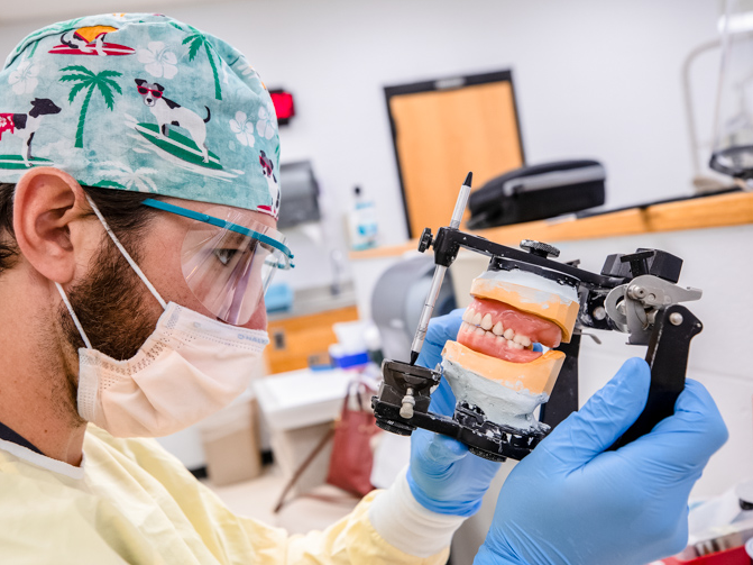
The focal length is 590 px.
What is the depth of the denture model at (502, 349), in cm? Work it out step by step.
Edge pixels: (545, 277), (487, 418)
Physical size ≈ 20.3 cm
Apparent size = √((545 - 487)² + (418 - 277)²) = 152 px
Depth = focal length × physical size / apparent size = 590 × 20.3 / 152 = 78.8 cm
